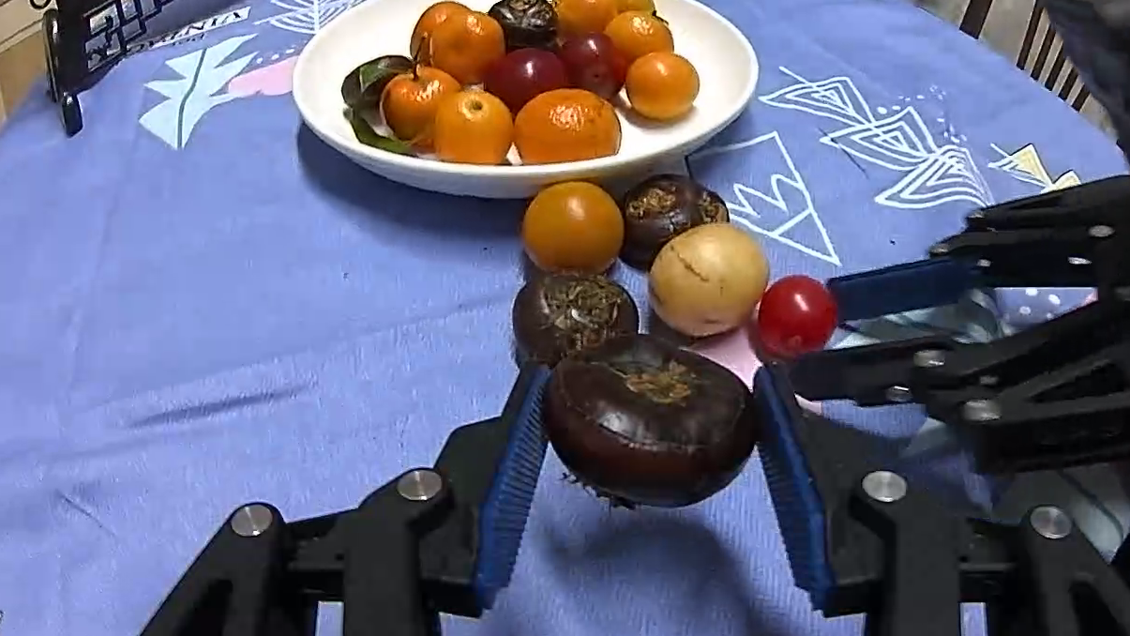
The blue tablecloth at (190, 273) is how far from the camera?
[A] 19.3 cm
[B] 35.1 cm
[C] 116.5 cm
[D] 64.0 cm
A

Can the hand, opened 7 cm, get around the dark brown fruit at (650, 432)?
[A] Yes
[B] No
A

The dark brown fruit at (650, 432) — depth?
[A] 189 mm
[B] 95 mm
B

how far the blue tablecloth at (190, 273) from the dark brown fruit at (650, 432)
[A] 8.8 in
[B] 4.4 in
A

